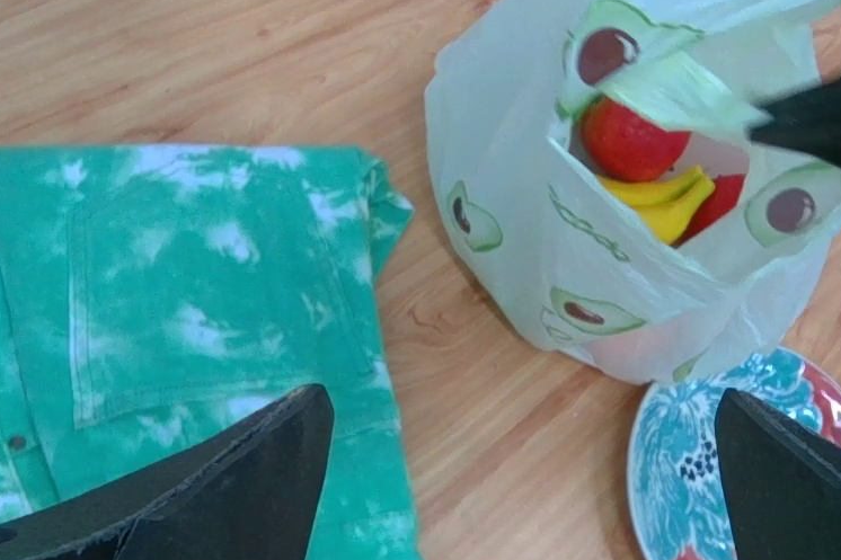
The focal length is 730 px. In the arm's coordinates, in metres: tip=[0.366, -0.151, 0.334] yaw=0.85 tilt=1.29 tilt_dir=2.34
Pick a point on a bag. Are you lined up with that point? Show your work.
Bag: pixel (540, 241)
Spot straight below the gripper: (367, 544)
Offset right in the picture: about 0.060 m
Offset up in the picture: about 0.139 m
Picture right, in the arm's axes = (cos(yaw), sin(yaw)) = (cos(0.85), sin(0.85)) = (0.660, 0.751)
Picture up, in the arm's axes = (-sin(yaw), cos(yaw)) = (-0.751, 0.660)
Move = offset right * picture right + offset up * picture up = 0.060 * (0.660, 0.751) + 0.139 * (-0.751, 0.660) = (-0.065, 0.137) m
New position = tip + move = (0.366, -0.151) + (-0.065, 0.137) = (0.301, -0.014) m
Distance to move = sqrt((-0.065)^2 + 0.137^2) = 0.152 m
Lined up (within 0.02 m)? 0.152 >= 0.02, so no
